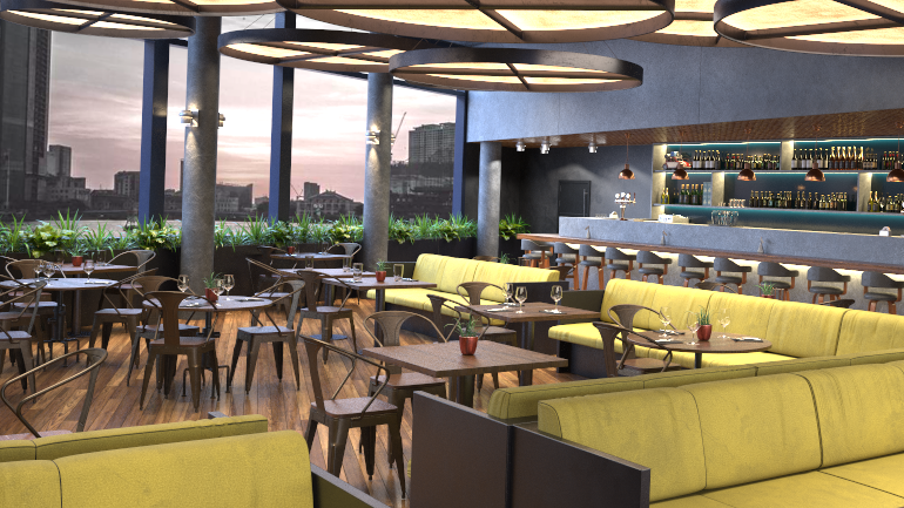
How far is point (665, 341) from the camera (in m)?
7.08
